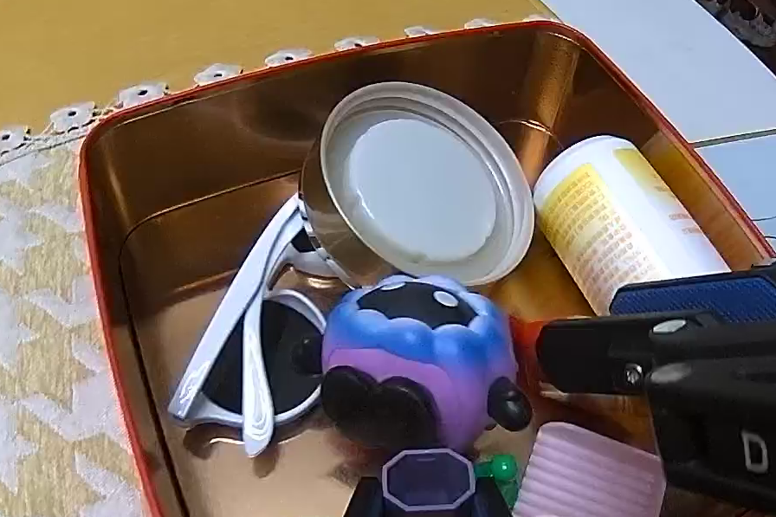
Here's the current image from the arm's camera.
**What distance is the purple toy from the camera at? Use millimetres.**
Around 150 mm

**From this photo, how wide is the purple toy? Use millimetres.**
Around 48 mm

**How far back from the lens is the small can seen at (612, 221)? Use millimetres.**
Around 192 mm

